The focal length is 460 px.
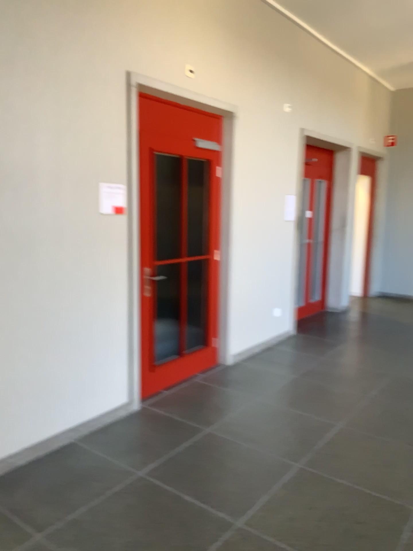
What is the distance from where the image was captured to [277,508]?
2439 mm

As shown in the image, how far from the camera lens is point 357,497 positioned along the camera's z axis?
2.54m

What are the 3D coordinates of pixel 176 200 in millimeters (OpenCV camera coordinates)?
(-264, -625, 4184)

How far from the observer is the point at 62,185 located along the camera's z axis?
288 cm

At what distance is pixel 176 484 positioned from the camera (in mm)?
2625

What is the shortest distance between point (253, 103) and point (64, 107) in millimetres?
2236

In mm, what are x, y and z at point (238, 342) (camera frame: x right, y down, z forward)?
(333, 731, 4656)

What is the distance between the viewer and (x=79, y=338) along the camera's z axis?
3102 mm

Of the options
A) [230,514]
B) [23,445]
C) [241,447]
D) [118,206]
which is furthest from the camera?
[118,206]

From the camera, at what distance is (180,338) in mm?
4336

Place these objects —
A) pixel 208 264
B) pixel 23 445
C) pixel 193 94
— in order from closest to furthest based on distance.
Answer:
pixel 23 445 < pixel 193 94 < pixel 208 264

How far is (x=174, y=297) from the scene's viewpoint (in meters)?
4.30

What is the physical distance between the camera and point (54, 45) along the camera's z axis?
2.74m

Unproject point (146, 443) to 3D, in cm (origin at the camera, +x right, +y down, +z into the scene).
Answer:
(-39, 114, 305)

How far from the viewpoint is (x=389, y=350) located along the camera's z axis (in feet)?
16.3

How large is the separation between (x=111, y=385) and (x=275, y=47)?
12.3 ft

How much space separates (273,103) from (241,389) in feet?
9.58

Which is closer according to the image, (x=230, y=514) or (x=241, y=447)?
(x=230, y=514)

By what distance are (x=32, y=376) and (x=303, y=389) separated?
226cm

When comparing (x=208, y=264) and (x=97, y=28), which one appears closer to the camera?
(x=97, y=28)

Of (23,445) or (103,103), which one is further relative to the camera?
(103,103)

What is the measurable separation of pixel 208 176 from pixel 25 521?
3.09 metres

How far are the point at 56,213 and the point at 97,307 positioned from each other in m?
0.72
